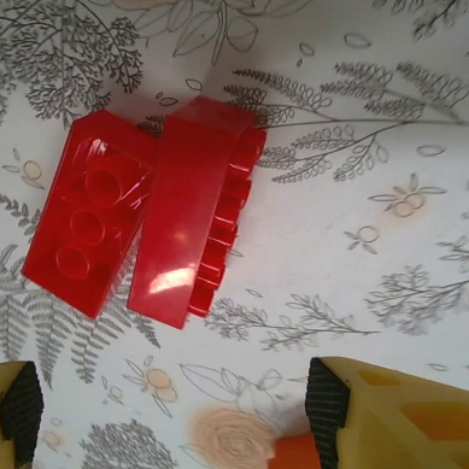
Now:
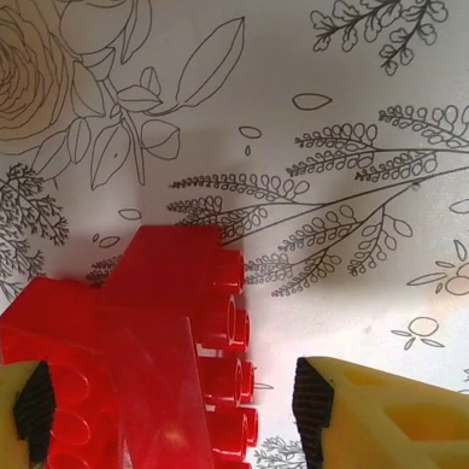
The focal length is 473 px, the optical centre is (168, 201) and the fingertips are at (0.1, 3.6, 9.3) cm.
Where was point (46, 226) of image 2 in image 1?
[124, 74]
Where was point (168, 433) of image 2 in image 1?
[177, 233]
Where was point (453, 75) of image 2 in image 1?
[454, 54]
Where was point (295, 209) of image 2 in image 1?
[315, 117]
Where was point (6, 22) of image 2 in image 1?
out of view
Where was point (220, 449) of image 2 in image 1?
[205, 263]
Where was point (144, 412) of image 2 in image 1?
[166, 212]
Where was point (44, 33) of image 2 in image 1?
out of view
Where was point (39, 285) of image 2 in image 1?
[104, 114]
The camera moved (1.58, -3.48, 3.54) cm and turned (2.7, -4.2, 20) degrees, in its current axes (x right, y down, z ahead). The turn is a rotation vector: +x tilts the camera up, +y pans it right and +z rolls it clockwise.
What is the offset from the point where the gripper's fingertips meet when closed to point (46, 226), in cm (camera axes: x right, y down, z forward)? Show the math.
Same point in image 1: (124, 74)
Lens distortion: small
Without the rotation = (124, 74) rotated by (-2.7, 4.2, -20) degrees = (122, 114)
Shift in y = 114 - 226 = -112 px
Pixels from centre = 114 - 201 = -87 px
Depth = (focal length · move down - pixels from centre · move ahead) / shift = (473 · (-3.48) - (-87) · 3.54) / (-112) = (-1646.04 - (-307.98)) / (-112) = -1338.06 / (-112) = 11.9 cm
Right of the camera = (x - centre x) · depth / focal length = (46 - 168) · 11.9 / 473 = -3.1 cm
Down from the camera = (y - centre y) · depth / focal length = (226 - 201) · 11.9 / 473 = 0.6 cm
From the fingertips = (right, down, depth) - fingertips = (-3.1, 0.6, 11.9) - (0.1, 3.6, 9.3) = (-3.2, -3.0, 2.6) cm
Between the fingers? no
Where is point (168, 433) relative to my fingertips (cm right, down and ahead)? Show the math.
Same point in image 1: (177, 233)
Lens distortion: small
Without the rotation = (177, 233) rotated by (-2.7, 4.2, -20) degrees = (226, 244)
Shift in y = 244 - 433 = -189 px
Pixels from centre = 244 - 201 = 43 px
Depth = (focal length · move down - pixels from centre · move ahead) / shift = (473 · (-3.48) - 43 · 3.54) / (-189) = (-1646.04 - 152.22) / (-189) = -1798.26 / (-189) = 9.5 cm
Right of the camera = (x - centre x) · depth / focal length = (168 - 168) · 9.5 / 473 = 0.0 cm
Down from the camera = (y - centre y) · depth / focal length = (433 - 201) · 9.5 / 473 = 4.7 cm
From the fingertips = (right, down, depth) - fingertips = (0.0, 4.7, 9.5) - (0.1, 3.6, 9.3) = (-0.1, 1.1, 0.2) cm
Between the fingers? maybe
